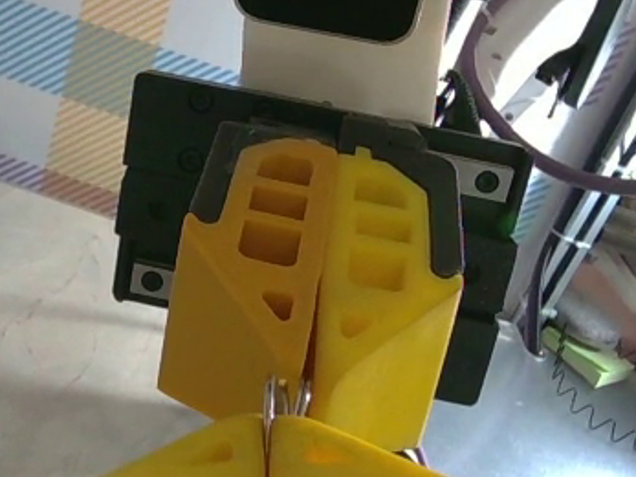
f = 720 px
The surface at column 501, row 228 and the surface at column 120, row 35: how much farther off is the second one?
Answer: 52.9 cm
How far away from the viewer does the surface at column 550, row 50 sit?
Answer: 42.3 cm
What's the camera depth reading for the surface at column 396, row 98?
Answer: 17.8 cm
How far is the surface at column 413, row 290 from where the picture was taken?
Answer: 12.3 cm
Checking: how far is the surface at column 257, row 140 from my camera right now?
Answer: 14.8 cm
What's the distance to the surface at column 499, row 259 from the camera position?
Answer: 18.5 cm
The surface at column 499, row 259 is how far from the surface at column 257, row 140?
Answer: 7.3 cm
